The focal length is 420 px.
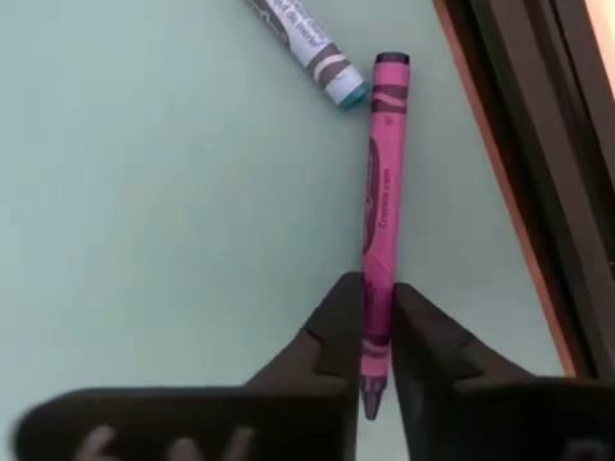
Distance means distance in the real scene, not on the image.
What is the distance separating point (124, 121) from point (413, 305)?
0.260 feet

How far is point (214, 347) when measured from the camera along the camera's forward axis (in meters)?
0.113

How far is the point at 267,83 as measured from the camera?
9.9 centimetres

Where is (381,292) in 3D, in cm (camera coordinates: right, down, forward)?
(1.8, 1.5, 10.2)

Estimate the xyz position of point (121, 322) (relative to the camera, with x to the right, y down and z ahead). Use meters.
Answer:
(-0.049, 0.024, 0.111)

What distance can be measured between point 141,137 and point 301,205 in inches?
1.63

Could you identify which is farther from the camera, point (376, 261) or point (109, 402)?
point (376, 261)

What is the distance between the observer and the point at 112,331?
4.40 inches

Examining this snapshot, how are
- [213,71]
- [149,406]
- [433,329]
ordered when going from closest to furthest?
[149,406]
[433,329]
[213,71]

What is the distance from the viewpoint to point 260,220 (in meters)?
0.106

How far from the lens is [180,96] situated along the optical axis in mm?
100

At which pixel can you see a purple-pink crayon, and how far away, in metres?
[381, 192], 0.098 metres

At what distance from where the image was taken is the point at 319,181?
4.10 inches

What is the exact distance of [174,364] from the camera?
0.114 meters

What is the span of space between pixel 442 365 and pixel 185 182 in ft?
0.237

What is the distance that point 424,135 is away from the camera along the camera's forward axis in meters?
0.101

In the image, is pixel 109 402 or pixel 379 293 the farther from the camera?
pixel 379 293

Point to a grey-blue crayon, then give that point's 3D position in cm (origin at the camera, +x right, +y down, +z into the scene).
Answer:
(300, 36), at (-0.1, -4.2, 9.1)
